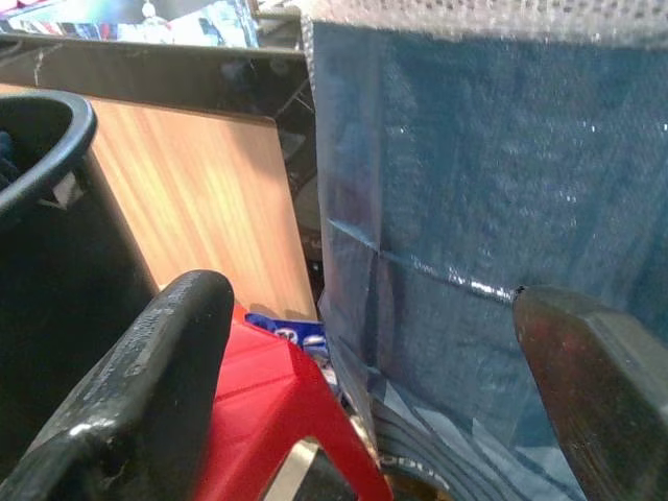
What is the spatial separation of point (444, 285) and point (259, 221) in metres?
0.432

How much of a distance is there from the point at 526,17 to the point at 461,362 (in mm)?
283

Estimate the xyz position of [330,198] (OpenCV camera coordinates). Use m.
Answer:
(-0.005, -0.053, 0.418)

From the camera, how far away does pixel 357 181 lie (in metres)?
0.374

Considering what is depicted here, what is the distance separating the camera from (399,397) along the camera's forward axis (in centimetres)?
47.6

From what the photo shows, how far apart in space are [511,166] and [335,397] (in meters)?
0.300

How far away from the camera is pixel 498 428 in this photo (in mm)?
394

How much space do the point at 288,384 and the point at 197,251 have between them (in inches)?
21.30

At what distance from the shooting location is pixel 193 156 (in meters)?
0.722

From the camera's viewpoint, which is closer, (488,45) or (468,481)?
(488,45)

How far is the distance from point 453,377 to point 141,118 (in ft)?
2.205

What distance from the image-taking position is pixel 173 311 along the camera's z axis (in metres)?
0.074

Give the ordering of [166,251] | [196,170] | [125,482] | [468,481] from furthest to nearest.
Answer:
1. [166,251]
2. [196,170]
3. [468,481]
4. [125,482]

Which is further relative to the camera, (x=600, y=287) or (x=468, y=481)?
(x=468, y=481)

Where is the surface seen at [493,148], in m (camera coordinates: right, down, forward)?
(0.110, -0.073, 0.293)

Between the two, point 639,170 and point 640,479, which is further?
point 639,170

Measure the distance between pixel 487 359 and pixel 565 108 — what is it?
0.715ft

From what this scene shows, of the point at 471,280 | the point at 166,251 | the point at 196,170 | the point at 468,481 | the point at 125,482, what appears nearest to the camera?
the point at 125,482

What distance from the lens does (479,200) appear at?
0.316m

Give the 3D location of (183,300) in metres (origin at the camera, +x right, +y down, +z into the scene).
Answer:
(-0.028, 0.009, 0.078)

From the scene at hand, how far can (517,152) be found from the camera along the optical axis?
0.936 ft

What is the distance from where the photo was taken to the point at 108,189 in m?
0.282

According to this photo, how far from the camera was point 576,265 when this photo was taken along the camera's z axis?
0.971 feet
